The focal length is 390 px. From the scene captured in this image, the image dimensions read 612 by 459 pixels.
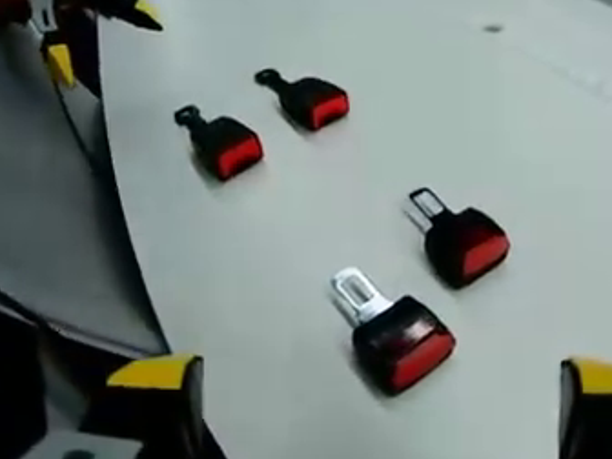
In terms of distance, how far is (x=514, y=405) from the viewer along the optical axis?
0.645 feet

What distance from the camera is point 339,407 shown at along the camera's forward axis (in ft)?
0.71

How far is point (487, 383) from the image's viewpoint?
0.686 ft

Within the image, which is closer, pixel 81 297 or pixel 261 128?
pixel 81 297

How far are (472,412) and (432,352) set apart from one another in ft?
0.16

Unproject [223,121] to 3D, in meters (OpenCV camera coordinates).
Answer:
(-0.084, -0.105, 0.366)

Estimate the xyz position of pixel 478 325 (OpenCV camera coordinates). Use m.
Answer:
(0.113, 0.066, 0.234)

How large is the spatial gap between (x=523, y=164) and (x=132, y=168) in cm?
39.8

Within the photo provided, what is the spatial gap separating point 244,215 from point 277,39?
0.36m

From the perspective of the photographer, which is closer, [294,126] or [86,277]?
[86,277]

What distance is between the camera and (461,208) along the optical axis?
29.8cm

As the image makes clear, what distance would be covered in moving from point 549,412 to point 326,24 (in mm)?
609

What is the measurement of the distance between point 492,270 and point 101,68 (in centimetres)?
68.6

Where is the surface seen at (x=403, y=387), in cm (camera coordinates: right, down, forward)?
(5.5, 9.5, 21.1)

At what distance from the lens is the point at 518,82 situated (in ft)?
1.36

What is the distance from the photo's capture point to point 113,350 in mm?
229

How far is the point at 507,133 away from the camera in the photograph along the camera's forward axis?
1.155 ft

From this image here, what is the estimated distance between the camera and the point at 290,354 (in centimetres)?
24.1

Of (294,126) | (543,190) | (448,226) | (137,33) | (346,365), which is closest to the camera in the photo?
(346,365)

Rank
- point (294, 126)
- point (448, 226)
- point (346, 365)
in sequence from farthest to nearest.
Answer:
point (294, 126), point (448, 226), point (346, 365)

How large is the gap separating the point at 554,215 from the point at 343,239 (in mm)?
184

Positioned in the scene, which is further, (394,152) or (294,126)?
(294,126)

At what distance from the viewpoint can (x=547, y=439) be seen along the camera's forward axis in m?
0.18
